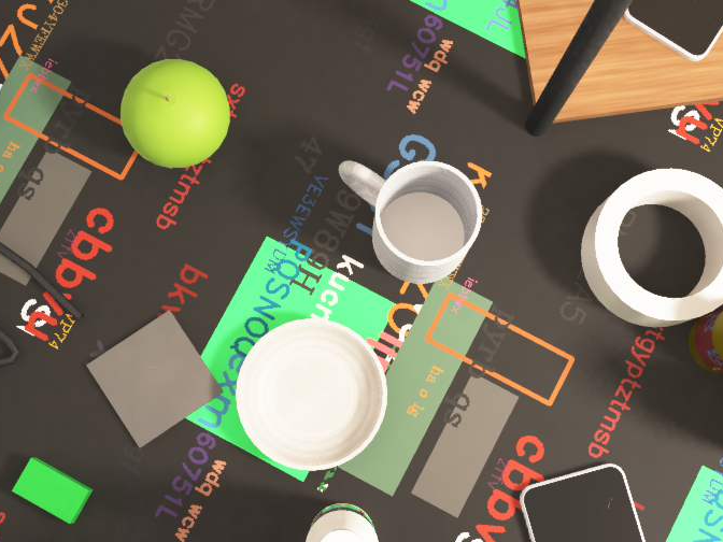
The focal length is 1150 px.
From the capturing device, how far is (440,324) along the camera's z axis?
0.837 meters

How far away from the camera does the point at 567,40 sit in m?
0.859

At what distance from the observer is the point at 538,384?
2.730 ft

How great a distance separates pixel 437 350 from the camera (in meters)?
0.835

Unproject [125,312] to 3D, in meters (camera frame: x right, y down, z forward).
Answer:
(-0.172, 0.030, 0.835)

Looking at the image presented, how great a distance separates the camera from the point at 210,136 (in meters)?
0.801

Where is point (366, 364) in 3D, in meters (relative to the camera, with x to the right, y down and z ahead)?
(0.003, 0.066, 0.819)

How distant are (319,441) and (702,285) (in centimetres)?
29.5

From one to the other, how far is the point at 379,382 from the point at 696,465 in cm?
23.5

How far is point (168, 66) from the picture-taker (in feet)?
2.616

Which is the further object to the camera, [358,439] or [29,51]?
[29,51]

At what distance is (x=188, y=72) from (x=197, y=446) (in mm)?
265

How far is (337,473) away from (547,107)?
0.973 feet

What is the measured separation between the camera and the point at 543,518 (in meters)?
0.810

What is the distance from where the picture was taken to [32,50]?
2.831 feet
